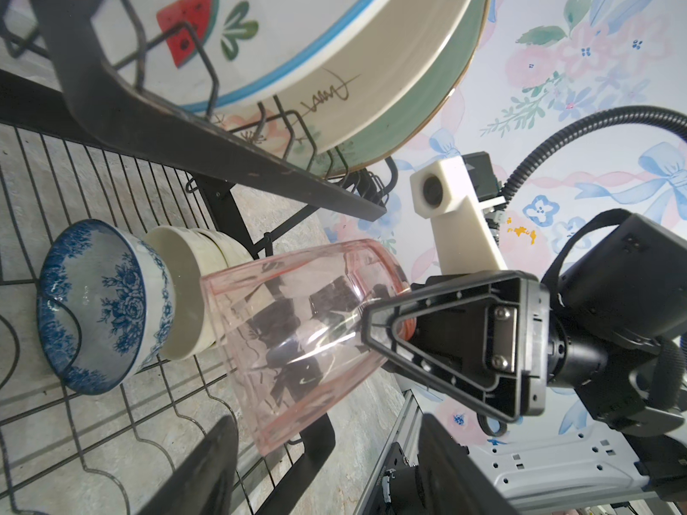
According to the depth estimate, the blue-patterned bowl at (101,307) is 9.4 inches from the camera.
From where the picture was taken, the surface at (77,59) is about 2.7 inches away.
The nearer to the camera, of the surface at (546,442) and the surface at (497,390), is the surface at (497,390).
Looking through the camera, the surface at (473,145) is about 27.9 inches away.
